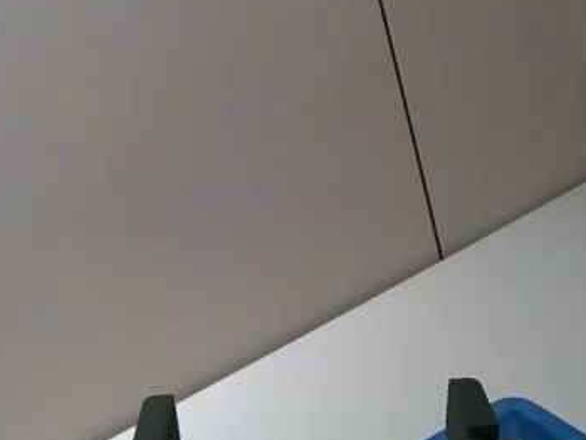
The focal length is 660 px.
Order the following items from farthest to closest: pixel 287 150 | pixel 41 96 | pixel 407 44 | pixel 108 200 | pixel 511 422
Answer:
pixel 407 44 > pixel 287 150 > pixel 108 200 > pixel 41 96 > pixel 511 422

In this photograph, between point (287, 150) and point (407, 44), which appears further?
point (407, 44)

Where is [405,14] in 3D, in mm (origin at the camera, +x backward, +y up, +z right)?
(-599, 188, 103)

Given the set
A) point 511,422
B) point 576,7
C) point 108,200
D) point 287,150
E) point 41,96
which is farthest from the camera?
point 576,7

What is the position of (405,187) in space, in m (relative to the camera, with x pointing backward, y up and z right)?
(-0.639, 0.032, 0.108)

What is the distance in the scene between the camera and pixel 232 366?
23.02 inches

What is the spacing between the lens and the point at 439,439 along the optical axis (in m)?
0.33

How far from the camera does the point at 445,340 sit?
1.767 feet

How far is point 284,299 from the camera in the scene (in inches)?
23.59

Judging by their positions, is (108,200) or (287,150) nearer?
(108,200)

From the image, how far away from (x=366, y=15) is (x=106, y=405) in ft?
1.30

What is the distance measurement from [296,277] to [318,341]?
6.0 cm

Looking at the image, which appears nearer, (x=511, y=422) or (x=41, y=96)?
(x=511, y=422)

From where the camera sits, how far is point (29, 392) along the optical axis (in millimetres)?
505

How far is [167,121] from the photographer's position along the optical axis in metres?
0.52

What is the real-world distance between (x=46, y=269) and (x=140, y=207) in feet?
0.28

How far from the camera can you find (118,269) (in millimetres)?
520

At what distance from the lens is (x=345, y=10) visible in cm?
57.0

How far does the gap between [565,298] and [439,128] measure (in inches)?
7.75

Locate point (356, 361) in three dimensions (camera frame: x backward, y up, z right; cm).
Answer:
(-53.9, -11.3, 5.1)

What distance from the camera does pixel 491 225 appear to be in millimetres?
701

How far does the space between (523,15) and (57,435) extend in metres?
0.58

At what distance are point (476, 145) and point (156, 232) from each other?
335 millimetres
